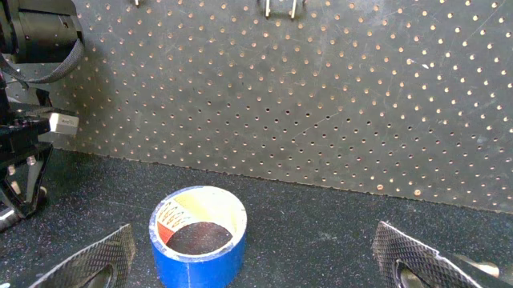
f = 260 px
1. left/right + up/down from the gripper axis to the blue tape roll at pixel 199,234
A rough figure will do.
Left by 6 centimeters; down by 15 centimeters.
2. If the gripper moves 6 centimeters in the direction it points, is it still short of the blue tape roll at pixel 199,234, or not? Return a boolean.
True
